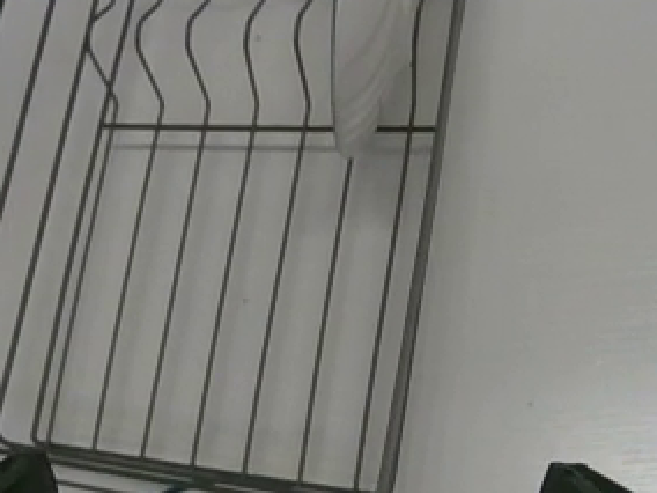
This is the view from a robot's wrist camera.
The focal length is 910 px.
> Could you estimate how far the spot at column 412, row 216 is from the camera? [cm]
49.7
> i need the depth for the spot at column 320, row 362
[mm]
484
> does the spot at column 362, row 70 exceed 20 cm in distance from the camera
Yep.
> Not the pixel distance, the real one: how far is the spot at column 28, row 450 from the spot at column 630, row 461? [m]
0.327
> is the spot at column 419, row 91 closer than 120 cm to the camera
Yep.
